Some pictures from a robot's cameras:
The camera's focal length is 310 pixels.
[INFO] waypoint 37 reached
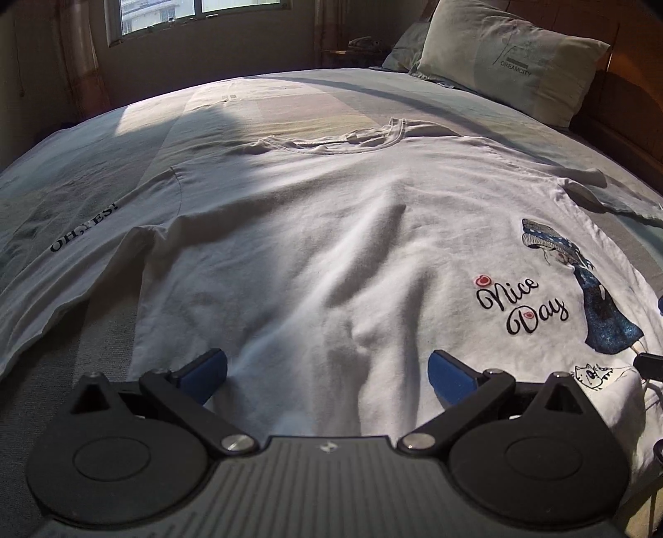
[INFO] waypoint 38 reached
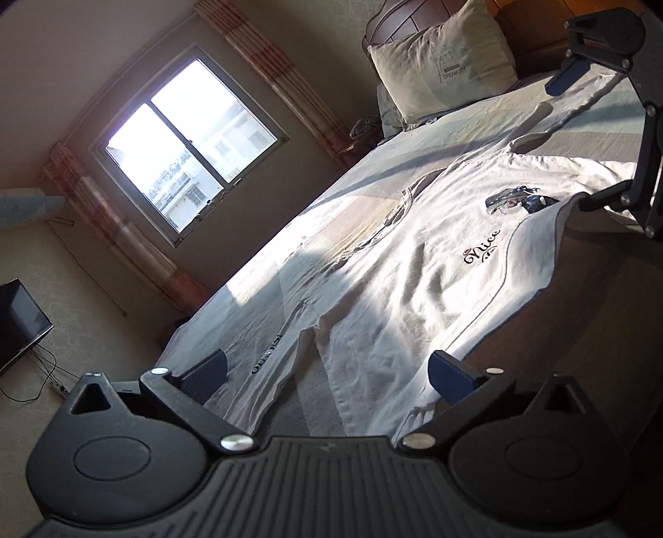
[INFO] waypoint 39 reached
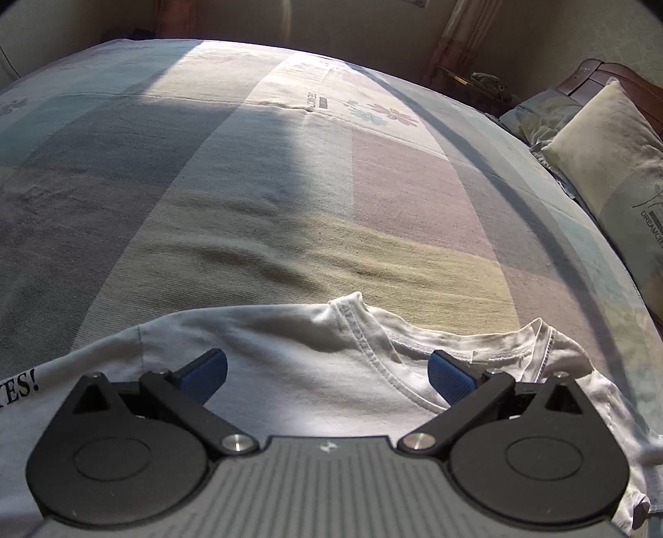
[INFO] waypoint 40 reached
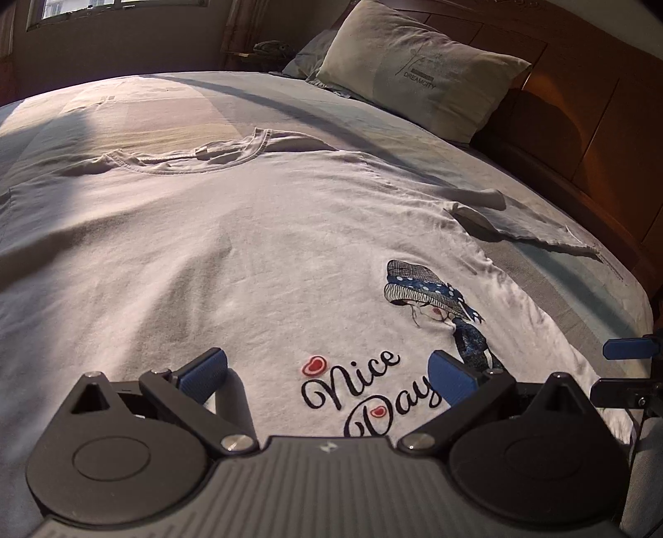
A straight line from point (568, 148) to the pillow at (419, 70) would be 474 millimeters long.
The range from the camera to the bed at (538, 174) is 665 millimeters.
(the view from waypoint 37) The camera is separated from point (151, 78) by 1655 millimeters.
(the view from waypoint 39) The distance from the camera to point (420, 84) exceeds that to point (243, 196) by 1488 millimeters.
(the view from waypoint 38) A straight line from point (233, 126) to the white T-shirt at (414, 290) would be 2755 millimeters long.
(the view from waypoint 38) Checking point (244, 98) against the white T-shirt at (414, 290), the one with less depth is the white T-shirt at (414, 290).
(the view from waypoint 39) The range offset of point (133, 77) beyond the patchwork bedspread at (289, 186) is 151 millimeters.
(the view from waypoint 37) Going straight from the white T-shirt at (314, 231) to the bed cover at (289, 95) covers 564 millimeters.
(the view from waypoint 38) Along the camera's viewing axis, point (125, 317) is 2293 millimeters out.
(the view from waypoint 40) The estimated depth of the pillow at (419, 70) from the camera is 704 millimeters.
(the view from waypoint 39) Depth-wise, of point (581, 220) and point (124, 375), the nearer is point (124, 375).
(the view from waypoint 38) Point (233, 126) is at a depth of 2514 millimeters.
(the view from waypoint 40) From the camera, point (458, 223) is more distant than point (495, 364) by 122 millimeters.
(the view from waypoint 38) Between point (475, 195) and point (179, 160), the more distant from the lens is point (179, 160).
